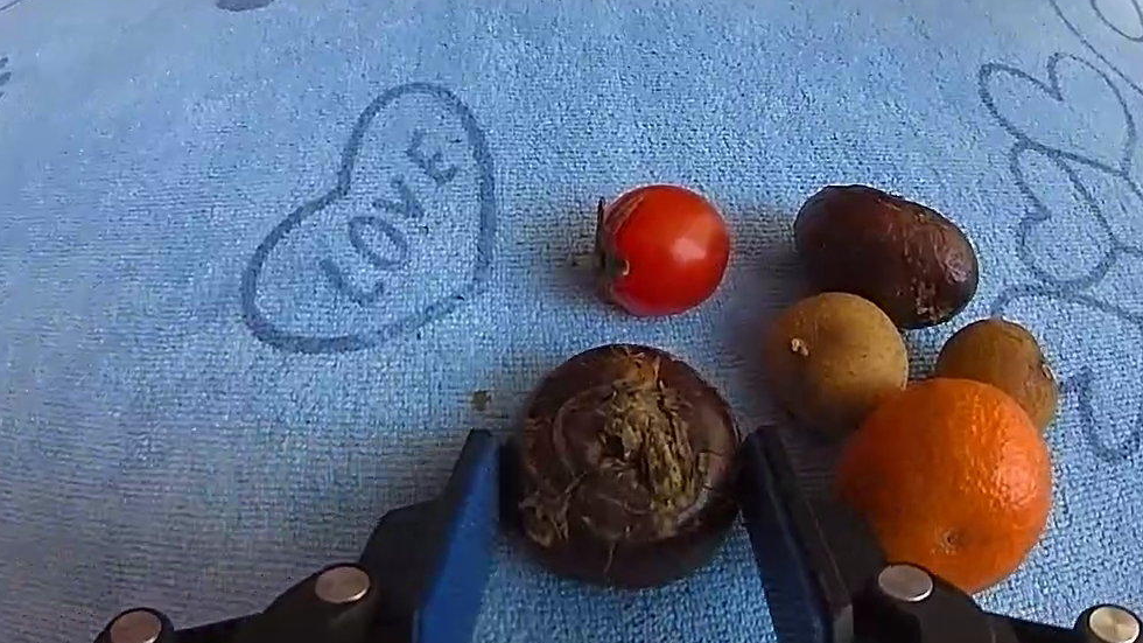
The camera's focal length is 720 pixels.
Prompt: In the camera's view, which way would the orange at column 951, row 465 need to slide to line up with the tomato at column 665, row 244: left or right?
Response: left

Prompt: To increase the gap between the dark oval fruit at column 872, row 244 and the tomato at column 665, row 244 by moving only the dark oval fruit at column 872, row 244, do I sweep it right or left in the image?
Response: right

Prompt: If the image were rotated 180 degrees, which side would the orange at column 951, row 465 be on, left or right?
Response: left

